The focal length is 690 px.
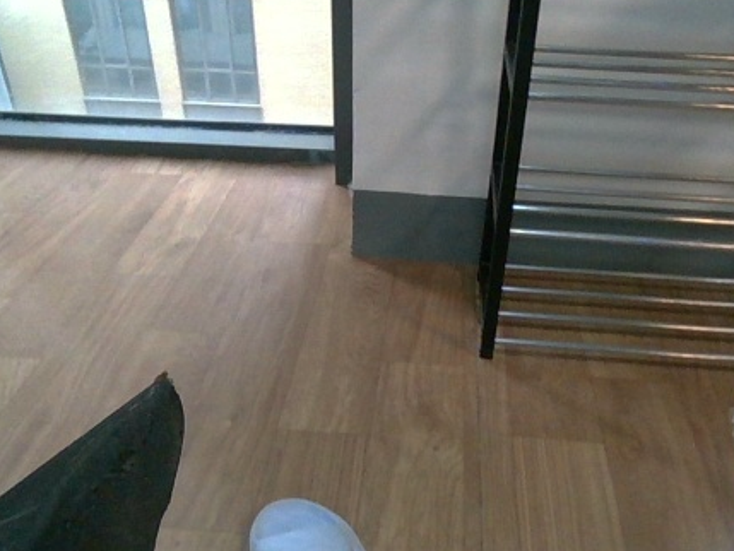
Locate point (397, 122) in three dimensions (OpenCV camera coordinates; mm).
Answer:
(43, -213, 944)

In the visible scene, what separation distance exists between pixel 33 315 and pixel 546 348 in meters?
0.71

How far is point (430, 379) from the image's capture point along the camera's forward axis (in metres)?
0.84

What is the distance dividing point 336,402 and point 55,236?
63.1cm

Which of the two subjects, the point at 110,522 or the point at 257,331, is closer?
the point at 110,522

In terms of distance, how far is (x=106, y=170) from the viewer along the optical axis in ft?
4.47

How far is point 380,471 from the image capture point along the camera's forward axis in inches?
28.63

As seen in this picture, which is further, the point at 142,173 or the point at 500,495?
the point at 142,173

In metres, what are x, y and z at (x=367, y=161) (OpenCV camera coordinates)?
(0.001, -0.165, 0.988)

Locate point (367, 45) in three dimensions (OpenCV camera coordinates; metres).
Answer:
(0.000, -0.303, 0.893)

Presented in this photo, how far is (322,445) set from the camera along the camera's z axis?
765mm

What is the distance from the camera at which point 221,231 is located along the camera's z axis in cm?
116.1

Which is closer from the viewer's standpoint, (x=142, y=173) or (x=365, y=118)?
(x=365, y=118)

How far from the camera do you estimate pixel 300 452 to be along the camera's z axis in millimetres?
761

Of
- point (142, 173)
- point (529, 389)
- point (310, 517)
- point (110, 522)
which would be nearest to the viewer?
point (110, 522)

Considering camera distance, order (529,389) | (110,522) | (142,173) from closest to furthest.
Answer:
(110,522)
(529,389)
(142,173)

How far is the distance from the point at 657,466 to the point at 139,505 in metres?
0.74

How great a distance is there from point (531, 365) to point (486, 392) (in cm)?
7.7

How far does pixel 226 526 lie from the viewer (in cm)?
69.3

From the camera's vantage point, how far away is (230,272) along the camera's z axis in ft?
3.48

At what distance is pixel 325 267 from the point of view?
1.06 metres

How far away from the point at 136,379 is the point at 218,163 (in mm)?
631

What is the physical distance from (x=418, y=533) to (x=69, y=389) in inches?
18.48
